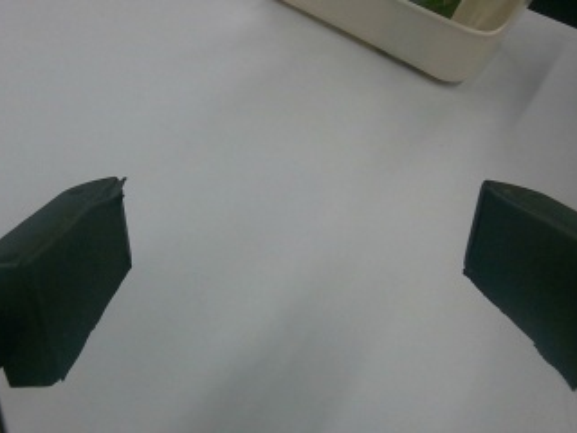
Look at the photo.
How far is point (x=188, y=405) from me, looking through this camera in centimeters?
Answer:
16.1
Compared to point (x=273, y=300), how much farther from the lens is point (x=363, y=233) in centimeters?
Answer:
3.4
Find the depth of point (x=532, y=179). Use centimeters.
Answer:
28.2
